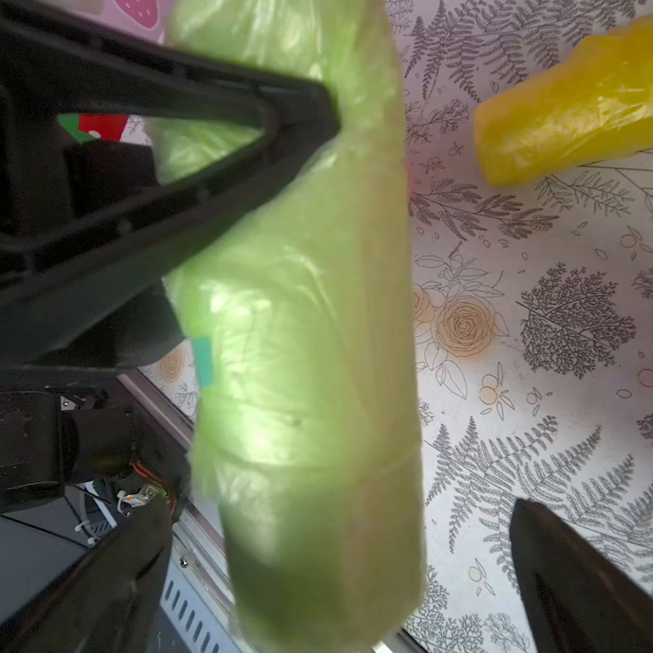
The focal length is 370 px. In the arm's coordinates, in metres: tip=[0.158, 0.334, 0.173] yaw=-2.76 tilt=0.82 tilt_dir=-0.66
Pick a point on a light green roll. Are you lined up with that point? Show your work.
Light green roll: at (294, 300)
Where the gripper would land if lowered vertically: (460, 458)
Gap right in the image ≈ 0.004 m
Gap up in the image ≈ 0.050 m
Image right, in the arm's axes = (cos(yaw), sin(yaw)) = (cos(-2.76), sin(-2.76)) = (-0.928, -0.372)
Image up, in the arm's axes = (-sin(yaw), cos(yaw)) = (0.372, -0.928)
Move = gap right * image right + gap up * image up = 0.004 * (-0.928, -0.372) + 0.050 * (0.372, -0.928) = (0.015, -0.048) m
Goal = tip + move = (0.158, 0.334) + (0.015, -0.048) = (0.173, 0.286) m
Length of the move = sqrt(0.015^2 + (-0.048)^2) = 0.050 m
Lined up (within 0.02 m)? 0.050 >= 0.02, so no
